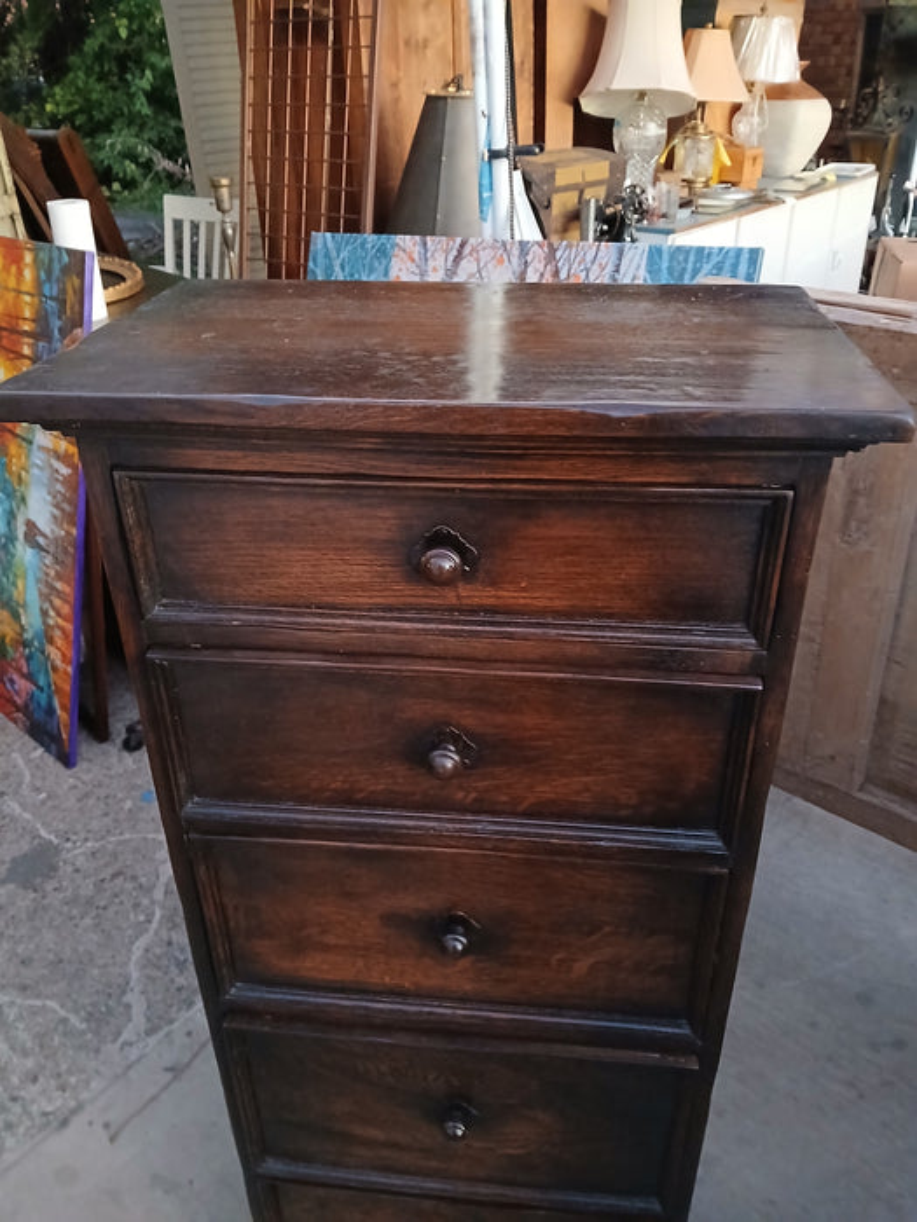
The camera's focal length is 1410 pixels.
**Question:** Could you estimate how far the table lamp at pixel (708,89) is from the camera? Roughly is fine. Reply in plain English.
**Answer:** The z-distance from the camera to the table lamp at pixel (708,89) is 4.3 m.

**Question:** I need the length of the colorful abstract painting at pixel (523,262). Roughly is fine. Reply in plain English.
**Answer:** Based on the photo, the length of the colorful abstract painting at pixel (523,262) is estimated at 0.8 m.

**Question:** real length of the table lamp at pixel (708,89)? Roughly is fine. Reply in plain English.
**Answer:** The physical length of the table lamp at pixel (708,89) comes to roughly 0.5 m.

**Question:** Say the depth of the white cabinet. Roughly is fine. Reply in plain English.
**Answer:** From the viewpoint of this photo, the white cabinet is 4.5 m away.

